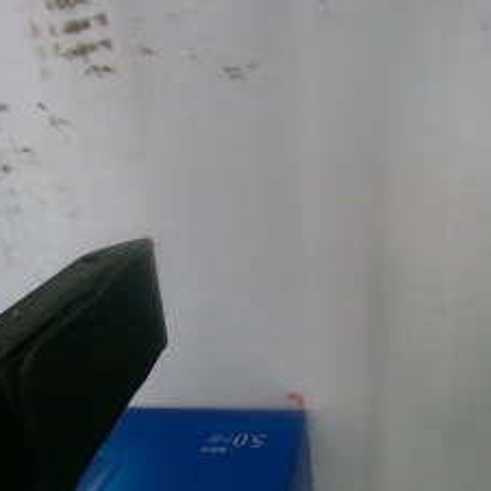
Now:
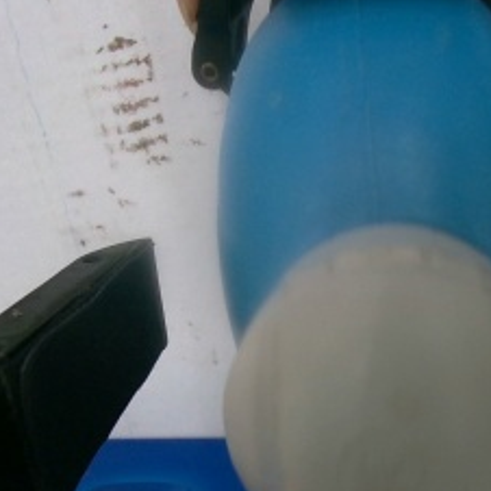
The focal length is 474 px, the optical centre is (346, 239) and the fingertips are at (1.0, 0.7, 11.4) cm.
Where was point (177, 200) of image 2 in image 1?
[121, 122]
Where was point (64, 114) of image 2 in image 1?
out of view
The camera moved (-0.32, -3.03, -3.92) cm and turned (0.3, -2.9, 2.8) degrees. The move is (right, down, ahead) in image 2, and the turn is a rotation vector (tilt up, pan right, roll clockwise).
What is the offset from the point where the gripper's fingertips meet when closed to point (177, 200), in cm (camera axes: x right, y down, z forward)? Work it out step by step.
Match in image 1: (121, 122)
Lens distortion: small
Corrected for the turn = (121, 122) rotated by (-0.3, 2.9, -2.8) degrees = (145, 138)
Shift in y = 138 - 200 = -62 px
Pixels from centre = 138 - 239 = -101 px
Depth = (focal length * move down - pixels from centre * move ahead) / shift = (474 * (-3.03) - (-101) * (-3.92)) / (-62) = (-1436.22 - 395.92) / (-62) = -1832.14 / (-62) = 29.6 cm
Right of the camera = (x - centre x) * depth / focal length = (177 - 346) * 29.6 / 474 = -10.6 cm
Down from the camera = (y - centre y) * depth / focal length = (200 - 239) * 29.6 / 474 = -2.4 cm
Offset = (right, down, depth) - fingertips = (-10.6, -2.4, 29.6) - (1.0, 0.7, 11.4) = (-11.6, -3.1, 18.2) cm
Would the fingertips close on that exact spot? no
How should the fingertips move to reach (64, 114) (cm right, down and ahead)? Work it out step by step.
Match in image 1: out of view, so can't triangulate
Estimated depth: about 27.8 cm
Right of the camera: about -16.7 cm
Down from the camera: about -7.5 cm
Offset = (right, down, depth) - fingertips = (-16.7, -7.5, 27.8) - (1.0, 0.7, 11.4) = (-17.7, -8.2, 16.4) cm
Would the fingertips close on that exact spot? no
